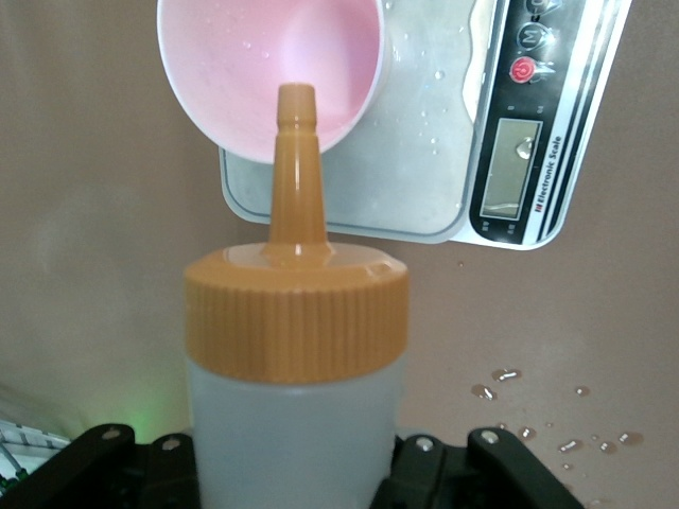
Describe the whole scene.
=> A squeeze bottle with a pointed nozzle is held between black gripper fingers above a brown surface. Behind it, a pink-and-white cup or bowl sits on an electronic scale. Drops of liquid are scattered on the scale and the surface.
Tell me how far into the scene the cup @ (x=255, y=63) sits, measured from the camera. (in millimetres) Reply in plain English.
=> About 180 mm.
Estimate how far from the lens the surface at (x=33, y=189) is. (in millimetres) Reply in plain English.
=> I'd estimate 332 mm.
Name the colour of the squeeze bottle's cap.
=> Orange-brown
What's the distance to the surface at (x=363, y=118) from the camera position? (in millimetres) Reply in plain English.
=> Roughly 211 mm from the viewpoint.
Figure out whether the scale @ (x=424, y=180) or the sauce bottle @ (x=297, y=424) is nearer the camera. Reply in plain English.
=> That's the sauce bottle.
